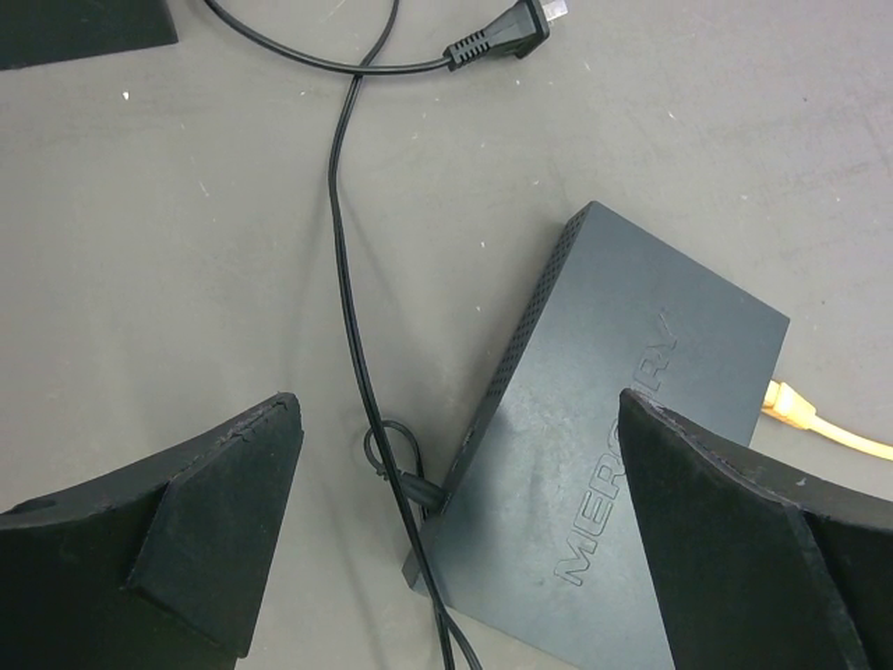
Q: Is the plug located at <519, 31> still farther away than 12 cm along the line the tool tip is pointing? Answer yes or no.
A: Yes.
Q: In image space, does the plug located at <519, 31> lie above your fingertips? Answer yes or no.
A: Yes.
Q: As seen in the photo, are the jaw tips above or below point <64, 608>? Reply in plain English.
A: The jaw tips appear above point <64, 608> in the photo.
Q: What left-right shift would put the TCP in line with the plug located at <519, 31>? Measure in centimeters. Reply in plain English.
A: The side offset from the fingertips to the plug located at <519, 31> works out to 2.5 cm right.
